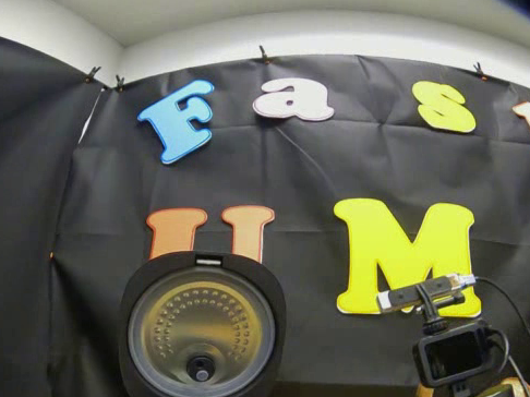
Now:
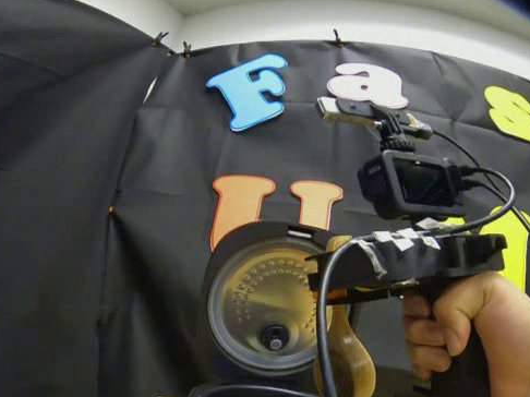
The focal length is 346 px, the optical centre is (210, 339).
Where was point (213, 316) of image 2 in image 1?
[135, 353]
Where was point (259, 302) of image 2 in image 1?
[180, 335]
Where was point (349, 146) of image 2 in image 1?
[277, 166]
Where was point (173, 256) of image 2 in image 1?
[113, 297]
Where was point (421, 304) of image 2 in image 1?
moved
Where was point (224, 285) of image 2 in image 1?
[142, 321]
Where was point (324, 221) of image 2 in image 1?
[257, 246]
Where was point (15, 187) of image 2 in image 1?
out of view
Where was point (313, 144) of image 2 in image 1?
[242, 168]
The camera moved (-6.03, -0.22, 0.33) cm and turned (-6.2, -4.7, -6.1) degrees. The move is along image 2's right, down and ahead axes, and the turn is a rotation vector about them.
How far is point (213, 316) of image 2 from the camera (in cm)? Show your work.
In image 1: (135, 353)
Lens distortion: small
With the camera's turn undone = (135, 353) rotated by (6.2, 4.7, 6.1) degrees = (165, 309)
Shift in x = 165 - 213 = -48 px
Pixels from centre = 165 - 210 = -45 px
Depth = (focal length * move right - pixels from centre * move ahead) / shift = (346 * (-6.03) - (-45) * 0.33) / (-48) = (-2086.38 - (-14.85)) / (-48) = -2071.53 / (-48) = 43.2 cm
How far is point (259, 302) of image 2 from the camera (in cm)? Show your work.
In image 1: (180, 335)
Lens distortion: too large to triangulate
Depth ~ 43.8 cm
